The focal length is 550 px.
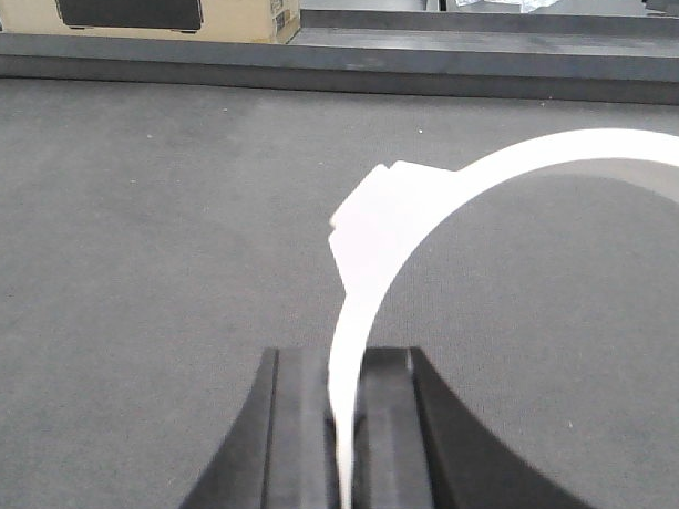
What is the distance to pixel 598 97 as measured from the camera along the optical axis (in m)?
0.910

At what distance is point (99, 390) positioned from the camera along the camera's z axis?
0.432 meters

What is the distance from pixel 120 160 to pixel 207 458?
0.494 metres

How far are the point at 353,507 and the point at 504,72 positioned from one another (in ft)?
3.067

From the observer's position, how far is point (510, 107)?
910 mm

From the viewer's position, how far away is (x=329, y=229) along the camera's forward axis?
0.619m

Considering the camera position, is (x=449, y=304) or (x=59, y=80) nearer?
(x=449, y=304)

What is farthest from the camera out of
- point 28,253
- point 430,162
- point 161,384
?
point 430,162

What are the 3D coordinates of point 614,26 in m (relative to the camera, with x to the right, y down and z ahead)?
(0.611, -0.510, 1.215)

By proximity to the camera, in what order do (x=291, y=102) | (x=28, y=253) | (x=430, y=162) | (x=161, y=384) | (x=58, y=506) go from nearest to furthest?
(x=58, y=506) < (x=161, y=384) < (x=28, y=253) < (x=430, y=162) < (x=291, y=102)

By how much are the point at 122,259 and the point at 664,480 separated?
507 millimetres

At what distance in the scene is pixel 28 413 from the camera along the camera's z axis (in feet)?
1.371

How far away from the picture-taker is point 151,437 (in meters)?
0.397

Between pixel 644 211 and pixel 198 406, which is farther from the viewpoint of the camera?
pixel 644 211

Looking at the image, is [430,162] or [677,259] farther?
[430,162]

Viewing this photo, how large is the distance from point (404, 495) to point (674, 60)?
993mm

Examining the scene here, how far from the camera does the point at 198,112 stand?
880 mm

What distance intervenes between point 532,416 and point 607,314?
0.154 meters

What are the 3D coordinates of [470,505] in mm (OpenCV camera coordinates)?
(16, 31, 68)

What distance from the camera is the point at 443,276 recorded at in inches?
21.58

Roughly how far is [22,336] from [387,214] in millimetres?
457

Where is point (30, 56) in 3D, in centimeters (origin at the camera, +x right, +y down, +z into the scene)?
(-53.9, -34.6, 95.7)

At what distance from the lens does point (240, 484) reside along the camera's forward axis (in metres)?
0.078
